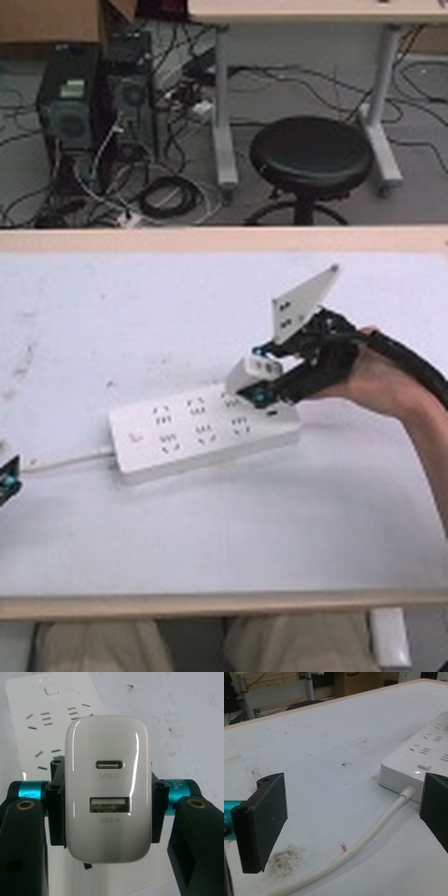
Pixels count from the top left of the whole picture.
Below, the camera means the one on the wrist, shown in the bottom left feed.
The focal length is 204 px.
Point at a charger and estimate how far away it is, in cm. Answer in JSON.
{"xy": [107, 795], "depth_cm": 7.7}
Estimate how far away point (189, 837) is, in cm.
6.5
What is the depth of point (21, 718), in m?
0.182
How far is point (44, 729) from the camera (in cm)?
17.8
